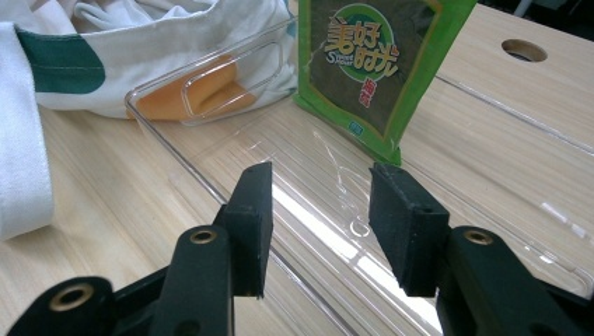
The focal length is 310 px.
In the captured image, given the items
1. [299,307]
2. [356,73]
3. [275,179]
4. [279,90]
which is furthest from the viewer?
[279,90]

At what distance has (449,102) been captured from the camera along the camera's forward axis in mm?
294

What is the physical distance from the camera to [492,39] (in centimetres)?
36.9

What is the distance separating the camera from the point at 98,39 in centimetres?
17.6

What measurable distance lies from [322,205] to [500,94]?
0.752ft

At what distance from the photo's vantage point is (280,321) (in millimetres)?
172

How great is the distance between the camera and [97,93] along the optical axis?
0.703 ft

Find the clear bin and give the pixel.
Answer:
[489, 203]

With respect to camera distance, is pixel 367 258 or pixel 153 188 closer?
pixel 367 258

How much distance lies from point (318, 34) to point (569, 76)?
0.994ft

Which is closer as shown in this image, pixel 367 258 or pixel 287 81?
pixel 367 258

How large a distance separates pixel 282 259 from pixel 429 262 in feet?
0.433

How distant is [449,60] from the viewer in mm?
338

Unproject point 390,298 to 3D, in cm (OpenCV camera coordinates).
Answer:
(5.6, 7.9, 18.1)

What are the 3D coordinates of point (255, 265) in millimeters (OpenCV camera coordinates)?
(-10, 24, 74)

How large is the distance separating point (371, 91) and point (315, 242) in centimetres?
10.8

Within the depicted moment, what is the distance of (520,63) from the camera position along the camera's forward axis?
34.0 centimetres

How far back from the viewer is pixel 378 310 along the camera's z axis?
177 millimetres
